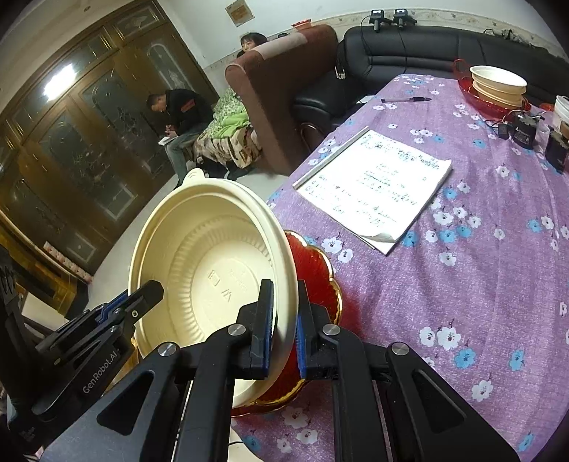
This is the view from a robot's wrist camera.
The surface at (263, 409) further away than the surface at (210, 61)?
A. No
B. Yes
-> A
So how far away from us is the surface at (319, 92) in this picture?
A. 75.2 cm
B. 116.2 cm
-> B
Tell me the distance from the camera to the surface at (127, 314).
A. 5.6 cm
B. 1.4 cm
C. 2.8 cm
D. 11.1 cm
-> D
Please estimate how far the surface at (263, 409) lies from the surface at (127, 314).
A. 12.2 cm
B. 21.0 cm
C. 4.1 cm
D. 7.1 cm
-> A
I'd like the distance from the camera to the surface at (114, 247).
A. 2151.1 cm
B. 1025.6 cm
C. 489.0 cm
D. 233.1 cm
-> D
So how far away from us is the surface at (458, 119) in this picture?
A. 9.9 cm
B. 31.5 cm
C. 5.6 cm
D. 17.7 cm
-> B
